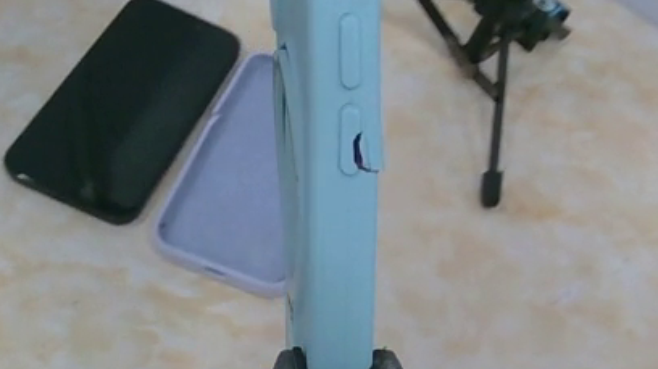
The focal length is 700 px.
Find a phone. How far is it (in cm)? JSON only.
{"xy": [91, 155], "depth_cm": 35.5}
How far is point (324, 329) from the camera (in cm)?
12.2
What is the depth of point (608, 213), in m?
0.452
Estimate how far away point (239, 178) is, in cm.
37.8
